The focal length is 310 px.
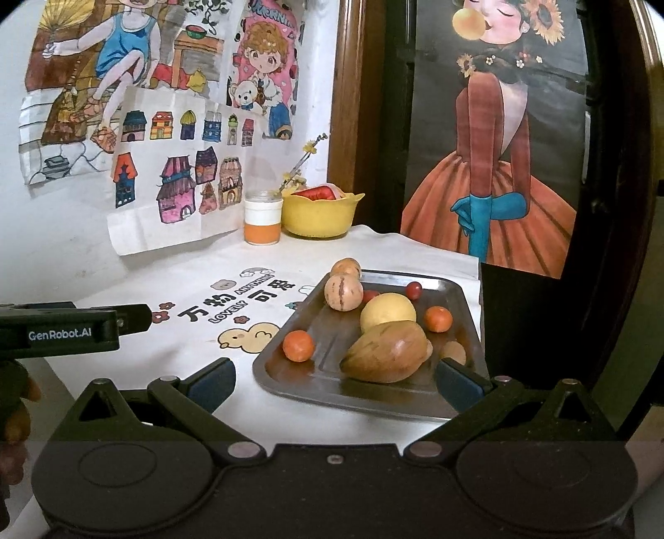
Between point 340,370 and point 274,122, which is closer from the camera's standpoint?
point 340,370

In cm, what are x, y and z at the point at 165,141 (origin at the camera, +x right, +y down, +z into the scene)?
(-27.1, -23.1, 40.2)

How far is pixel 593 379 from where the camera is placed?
66.2 cm

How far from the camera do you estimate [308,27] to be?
2.097 feet

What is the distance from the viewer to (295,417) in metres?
0.221

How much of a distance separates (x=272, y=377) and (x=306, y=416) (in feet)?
0.170

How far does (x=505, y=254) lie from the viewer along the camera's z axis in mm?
923

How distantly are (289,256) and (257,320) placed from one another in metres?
0.254

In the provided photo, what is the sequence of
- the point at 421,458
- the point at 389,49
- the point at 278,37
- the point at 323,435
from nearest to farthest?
the point at 421,458, the point at 323,435, the point at 278,37, the point at 389,49

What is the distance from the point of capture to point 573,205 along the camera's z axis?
0.773 m

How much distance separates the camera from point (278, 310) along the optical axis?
0.384 metres

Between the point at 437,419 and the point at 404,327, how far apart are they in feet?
0.268

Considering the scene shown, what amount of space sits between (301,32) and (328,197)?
49.0cm

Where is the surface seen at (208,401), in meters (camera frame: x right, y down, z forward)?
(-0.046, 0.042, 0.101)

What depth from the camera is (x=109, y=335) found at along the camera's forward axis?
120 mm

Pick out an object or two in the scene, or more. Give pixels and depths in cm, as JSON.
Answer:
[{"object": "yellow ball-shaped fruit", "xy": [388, 311], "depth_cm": 29.5}, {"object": "yellow bowl", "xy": [319, 216], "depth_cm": 66.2}, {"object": "metal tray", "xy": [461, 299], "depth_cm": 40.3}, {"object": "big brown mango", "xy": [385, 353], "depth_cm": 24.2}]

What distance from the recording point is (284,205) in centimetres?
67.4

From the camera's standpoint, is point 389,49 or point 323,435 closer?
point 323,435
